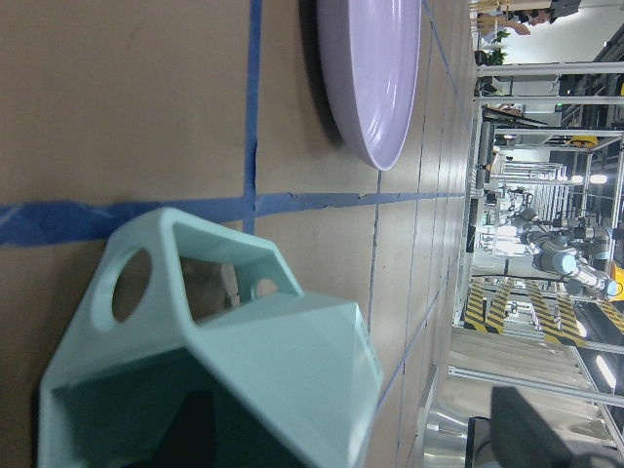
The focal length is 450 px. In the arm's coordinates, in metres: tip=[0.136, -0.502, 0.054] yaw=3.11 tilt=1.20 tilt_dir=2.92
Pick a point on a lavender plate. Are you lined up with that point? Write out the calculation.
Lavender plate: pixel (369, 38)
Where the gripper would land, going straight down: (349, 397)
Offset right in the image ~ 0.224 m
Offset up in the image ~ 0.144 m
Image right, in the arm's axes = (cos(yaw), sin(yaw)) = (cos(3.11), sin(3.11)) = (-1.000, 0.032)
Image up, in the arm's axes = (-sin(yaw), cos(yaw)) = (-0.032, -1.000)
Move = offset right * image right + offset up * image up = 0.224 * (-1.000, 0.032) + 0.144 * (-0.032, -1.000) = (-0.229, -0.137) m
Goal = tip + move = (0.136, -0.502) + (-0.229, -0.137) = (-0.093, -0.639) m
Length of the move = sqrt((-0.229)**2 + (-0.137)**2) = 0.267 m
Lined up (within 0.02 m)? 0.267 >= 0.02, so no
